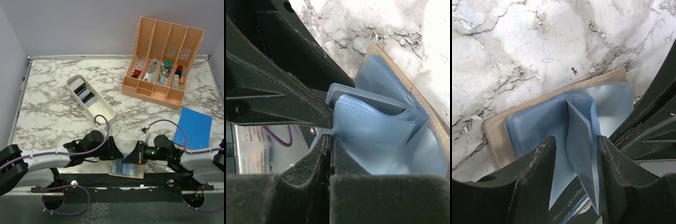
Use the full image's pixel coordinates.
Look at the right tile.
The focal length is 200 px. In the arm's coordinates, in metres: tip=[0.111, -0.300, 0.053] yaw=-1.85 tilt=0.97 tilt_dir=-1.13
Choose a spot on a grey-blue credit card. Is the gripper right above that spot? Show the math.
Grey-blue credit card: at (580, 135)
Going straight down, the gripper lands at: (550, 129)
Gap right in the picture ~ 0.011 m
Gap up in the picture ~ -0.001 m
Picture right, in the arm's axes = (cos(yaw), sin(yaw)) = (cos(-1.85), sin(-1.85)) = (-0.276, -0.961)
Picture up, in the arm's axes = (-sin(yaw), cos(yaw)) = (0.961, -0.276)
Move = gap right * picture right + gap up * picture up = 0.011 * (-0.276, -0.961) + (-0.001) * (0.961, -0.276) = (-0.004, -0.010) m
Goal = tip + move = (0.111, -0.300) + (-0.004, -0.010) = (0.107, -0.310) m
Distance to move = sqrt((-0.004)**2 + (-0.010)**2) = 0.011 m
Lined up (within 0.02 m)? 0.011 < 0.02, so yes
